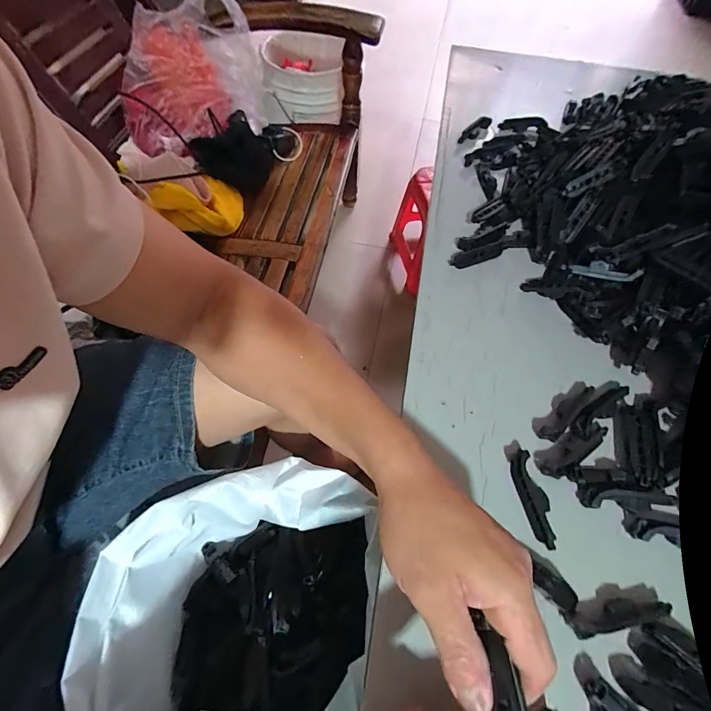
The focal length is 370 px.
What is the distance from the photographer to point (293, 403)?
0.976ft

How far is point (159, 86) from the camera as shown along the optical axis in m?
0.817

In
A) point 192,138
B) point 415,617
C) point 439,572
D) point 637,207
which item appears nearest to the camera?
point 439,572

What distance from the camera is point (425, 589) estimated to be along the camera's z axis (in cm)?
19.6

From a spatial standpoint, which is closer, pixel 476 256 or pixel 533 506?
pixel 533 506

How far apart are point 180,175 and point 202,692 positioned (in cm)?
82.0

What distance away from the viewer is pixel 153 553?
403mm

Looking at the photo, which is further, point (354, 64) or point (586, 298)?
point (354, 64)

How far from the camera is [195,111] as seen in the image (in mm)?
825

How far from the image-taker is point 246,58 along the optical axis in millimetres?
860

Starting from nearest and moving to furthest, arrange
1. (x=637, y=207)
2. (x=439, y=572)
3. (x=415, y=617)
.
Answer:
(x=439, y=572) → (x=415, y=617) → (x=637, y=207)

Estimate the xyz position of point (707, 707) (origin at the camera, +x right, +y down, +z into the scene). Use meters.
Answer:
(0.228, 0.228, 0.241)

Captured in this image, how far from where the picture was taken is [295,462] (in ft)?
1.424

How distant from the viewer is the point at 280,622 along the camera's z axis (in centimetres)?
41.1

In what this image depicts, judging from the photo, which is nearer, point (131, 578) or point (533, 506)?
point (533, 506)

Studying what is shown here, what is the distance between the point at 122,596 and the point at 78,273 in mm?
334

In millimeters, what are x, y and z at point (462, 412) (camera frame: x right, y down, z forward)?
(101, 53, 351)

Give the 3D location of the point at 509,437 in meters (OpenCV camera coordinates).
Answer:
(0.141, 0.075, 0.340)

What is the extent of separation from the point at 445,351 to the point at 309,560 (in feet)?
0.995

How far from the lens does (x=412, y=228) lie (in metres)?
1.202

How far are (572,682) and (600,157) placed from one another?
0.525 m

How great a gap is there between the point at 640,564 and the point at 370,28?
3.513ft

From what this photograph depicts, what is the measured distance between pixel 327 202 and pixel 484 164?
43.5cm
